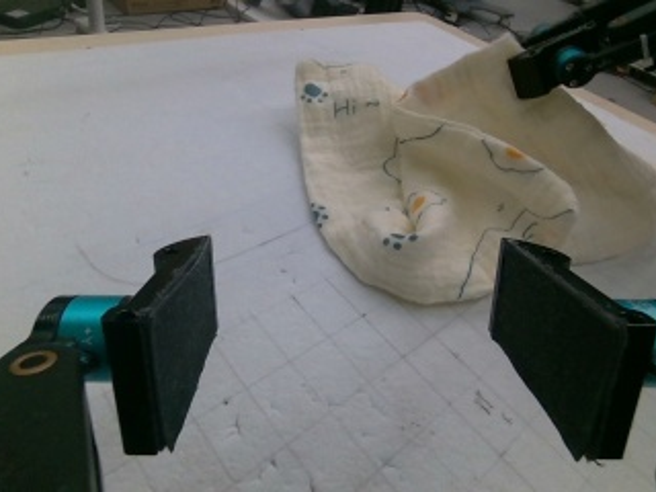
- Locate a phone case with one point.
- phone case not visible
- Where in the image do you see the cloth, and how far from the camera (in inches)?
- <421, 206>, 8.7 inches
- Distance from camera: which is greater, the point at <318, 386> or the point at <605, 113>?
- the point at <605, 113>
